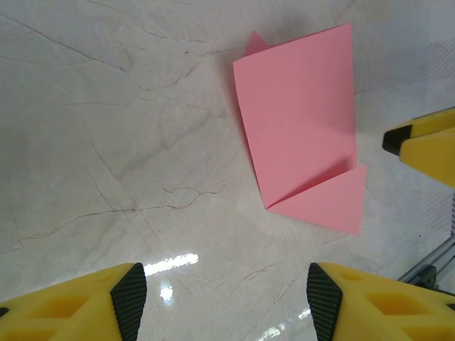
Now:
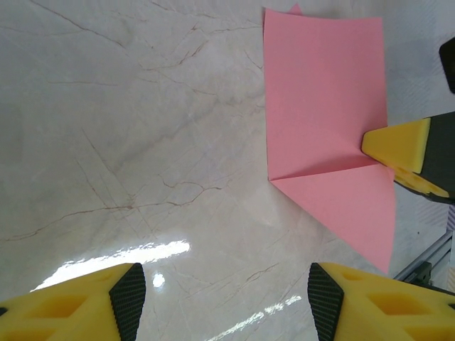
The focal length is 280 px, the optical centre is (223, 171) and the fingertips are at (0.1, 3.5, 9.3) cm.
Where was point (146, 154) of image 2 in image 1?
[147, 163]
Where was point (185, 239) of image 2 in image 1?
[184, 240]
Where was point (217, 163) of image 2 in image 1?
[211, 170]
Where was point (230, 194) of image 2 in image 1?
[225, 198]
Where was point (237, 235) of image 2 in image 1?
[233, 236]
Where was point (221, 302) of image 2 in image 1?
[220, 300]
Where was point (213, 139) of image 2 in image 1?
[207, 149]
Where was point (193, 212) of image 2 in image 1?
[190, 215]
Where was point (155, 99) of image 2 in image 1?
[153, 114]
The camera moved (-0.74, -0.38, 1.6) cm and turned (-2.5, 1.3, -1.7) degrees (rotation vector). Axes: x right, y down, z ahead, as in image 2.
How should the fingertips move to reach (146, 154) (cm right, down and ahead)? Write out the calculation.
In image 1: (147, 163)
Lens distortion: small
Without the rotation = (147, 163) rotated by (2.5, -1.3, 1.7) degrees = (140, 148)
Parallax in x = 140 - 146 = -6 px, too small to triangulate
Estimated depth ≈ 12.5 cm
Right of the camera = (x - centre x) × depth / focal length = (146 - 223) × 12.5 / 280 = -3.4 cm
Down from the camera = (y - centre y) × depth / focal length = (154 - 171) × 12.5 / 280 = -0.8 cm
Offset = (right, down, depth) - fingertips = (-3.4, -0.8, 12.5) - (0.1, 3.5, 9.3) = (-3.5, -4.3, 3.2) cm
Is that point where the fingertips would close? no
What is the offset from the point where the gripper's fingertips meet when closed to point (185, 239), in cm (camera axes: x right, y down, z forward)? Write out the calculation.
In image 1: (184, 240)
Lens distortion: small
Without the rotation = (184, 240) rotated by (2.5, -1.3, 1.7) degrees = (176, 226)
Parallax in y = 226 - 239 = -13 px
Pixels from centre = 226 - 171 = 55 px
Depth = (focal length × move down - pixels from centre × move ahead) / parallax = (280 × (-0.38) - 55 × 1.6) / (-13) = (-106.4 - 88) / (-13) = -194.4 / (-13) = 15.0 cm
Right of the camera = (x - centre x) × depth / focal length = (185 - 223) × 15.0 / 280 = -2.0 cm
Down from the camera = (y - centre y) × depth / focal length = (239 - 171) × 15.0 / 280 = 3.6 cm
Offset = (right, down, depth) - fingertips = (-2.0, 3.6, 15.0) - (0.1, 3.5, 9.3) = (-2.1, 0.1, 5.7) cm
Is that point where the fingertips would close? no
